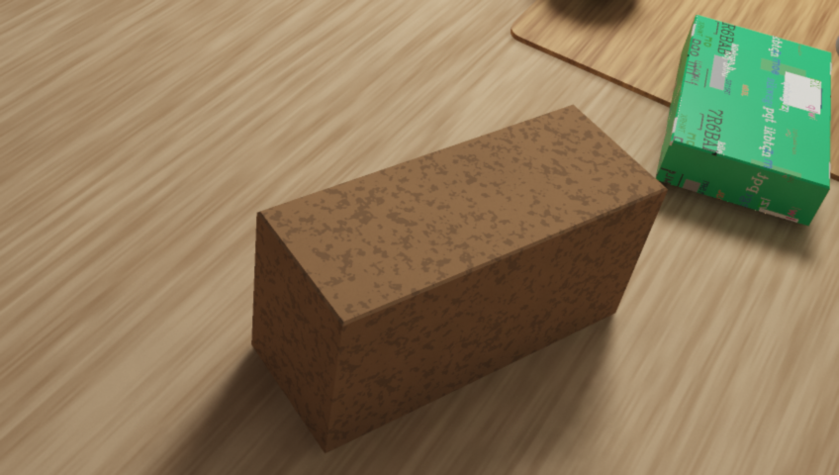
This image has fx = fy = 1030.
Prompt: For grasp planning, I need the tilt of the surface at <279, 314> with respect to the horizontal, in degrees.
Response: 90°.

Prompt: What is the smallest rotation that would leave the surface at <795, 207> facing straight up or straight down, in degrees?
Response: 90°.

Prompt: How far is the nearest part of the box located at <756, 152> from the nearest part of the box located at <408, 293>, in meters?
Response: 0.066 m.

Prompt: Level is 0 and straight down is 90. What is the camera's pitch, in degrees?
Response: 45°.

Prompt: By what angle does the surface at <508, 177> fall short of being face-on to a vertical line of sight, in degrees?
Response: 0°.

